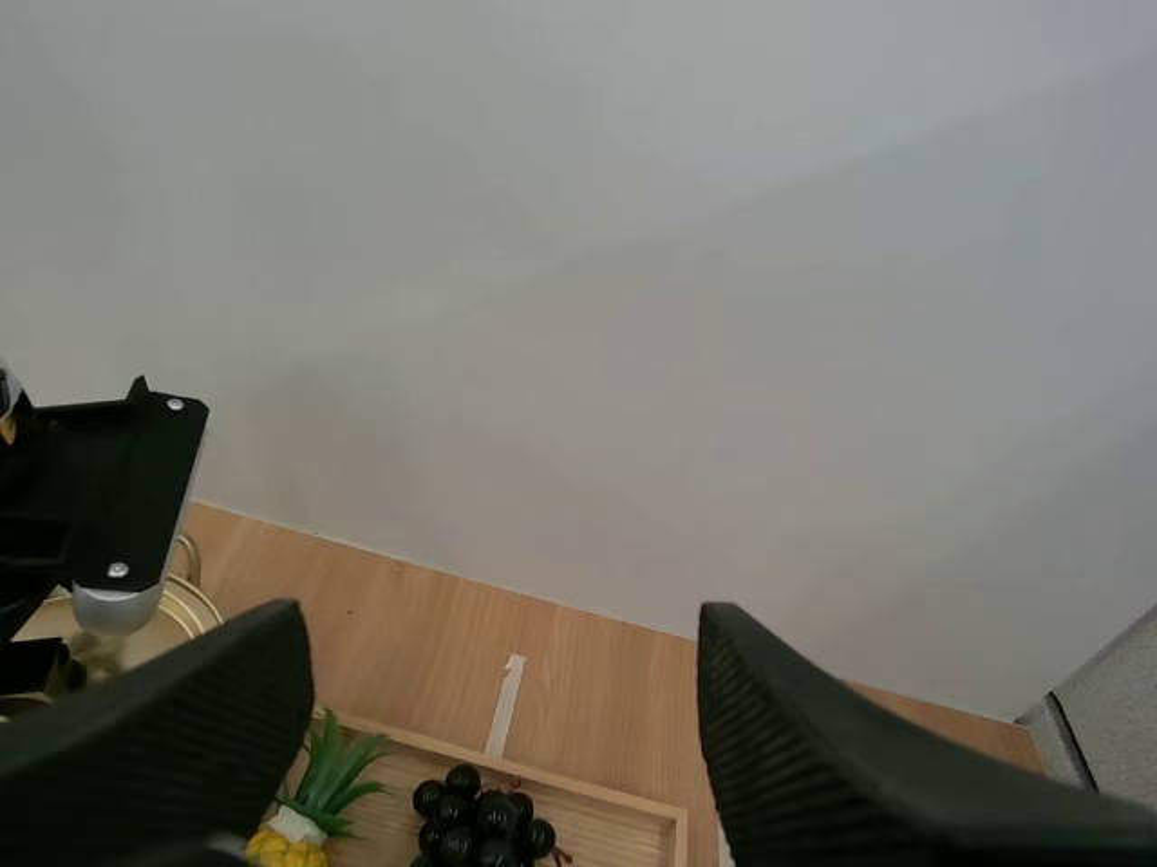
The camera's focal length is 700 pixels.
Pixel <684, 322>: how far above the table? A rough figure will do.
Pixel <684, 322> is 27 cm above the table.
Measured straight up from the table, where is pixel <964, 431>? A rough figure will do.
Measured up from the table, pixel <964, 431> is at 25 cm.
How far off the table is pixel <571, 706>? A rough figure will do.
Measured up from the table, pixel <571, 706> is at 0 cm.
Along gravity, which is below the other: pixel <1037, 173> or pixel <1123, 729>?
Of pixel <1037, 173> and pixel <1123, 729>, pixel <1123, 729> is lower.
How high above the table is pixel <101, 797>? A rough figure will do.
Pixel <101, 797> is 39 cm above the table.
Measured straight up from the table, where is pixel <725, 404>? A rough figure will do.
Pixel <725, 404> is 23 cm above the table.
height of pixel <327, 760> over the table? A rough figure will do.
Relative to the table, the height of pixel <327, 760> is 6 cm.
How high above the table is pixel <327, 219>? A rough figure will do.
Relative to the table, the height of pixel <327, 219> is 28 cm.
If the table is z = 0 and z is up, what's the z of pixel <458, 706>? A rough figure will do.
Relative to the table, the height of pixel <458, 706> is 0 cm.
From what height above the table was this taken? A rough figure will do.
The camera is 46 cm above the table.
